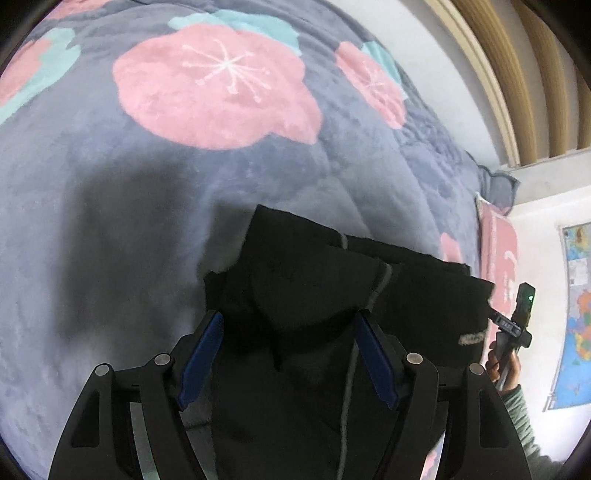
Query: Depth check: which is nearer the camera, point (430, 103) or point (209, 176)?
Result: point (209, 176)
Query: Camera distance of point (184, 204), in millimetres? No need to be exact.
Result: 161 mm
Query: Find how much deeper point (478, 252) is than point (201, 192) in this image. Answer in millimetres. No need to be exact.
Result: 495 mm
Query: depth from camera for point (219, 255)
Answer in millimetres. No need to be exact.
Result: 172 mm
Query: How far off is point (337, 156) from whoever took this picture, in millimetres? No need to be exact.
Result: 283 mm
